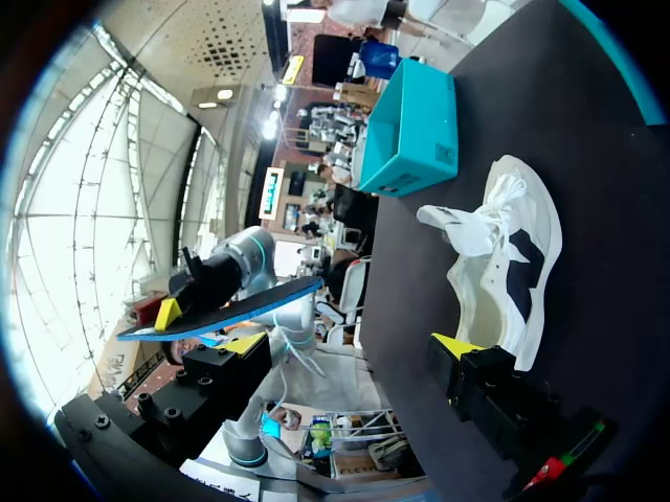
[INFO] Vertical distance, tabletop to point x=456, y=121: 0 centimetres.
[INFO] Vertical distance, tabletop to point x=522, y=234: 6 centimetres.
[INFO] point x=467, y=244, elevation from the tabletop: 15 centimetres.
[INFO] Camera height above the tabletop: 28 centimetres.
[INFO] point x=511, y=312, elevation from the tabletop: 9 centimetres.
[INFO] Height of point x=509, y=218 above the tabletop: 8 centimetres.
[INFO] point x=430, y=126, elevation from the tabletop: 7 centimetres.
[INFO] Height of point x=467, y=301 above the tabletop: 9 centimetres.
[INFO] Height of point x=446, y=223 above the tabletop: 17 centimetres.
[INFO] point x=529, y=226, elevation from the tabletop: 5 centimetres.
